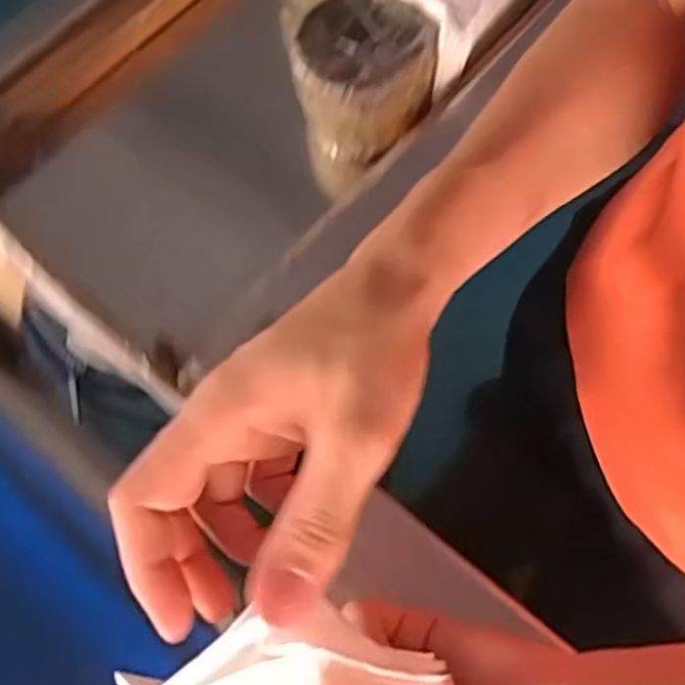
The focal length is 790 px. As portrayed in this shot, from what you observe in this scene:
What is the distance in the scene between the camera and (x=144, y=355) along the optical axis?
1.482 feet

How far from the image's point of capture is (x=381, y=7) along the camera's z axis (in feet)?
1.541

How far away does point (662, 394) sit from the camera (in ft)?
1.192

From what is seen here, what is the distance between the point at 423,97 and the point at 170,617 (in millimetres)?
338

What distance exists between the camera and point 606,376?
1.441ft

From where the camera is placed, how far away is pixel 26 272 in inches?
18.42

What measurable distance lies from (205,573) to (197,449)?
5.8 centimetres

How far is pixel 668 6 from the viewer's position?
0.338 meters

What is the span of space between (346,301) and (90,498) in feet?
1.035

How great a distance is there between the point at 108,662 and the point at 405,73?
38.9 cm

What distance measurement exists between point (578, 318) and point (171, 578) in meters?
0.312

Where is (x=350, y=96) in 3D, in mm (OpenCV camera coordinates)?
(5, -147, 455)

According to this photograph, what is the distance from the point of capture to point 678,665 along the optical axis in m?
0.337

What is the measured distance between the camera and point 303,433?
0.909 ft

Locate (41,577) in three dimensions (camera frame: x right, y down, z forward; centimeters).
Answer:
(-18.5, 14.3, 51.7)

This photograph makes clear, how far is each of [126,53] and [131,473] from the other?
39.0cm

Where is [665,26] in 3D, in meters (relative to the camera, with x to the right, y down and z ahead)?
(0.147, -0.144, 0.337)

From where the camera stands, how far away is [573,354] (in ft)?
1.666
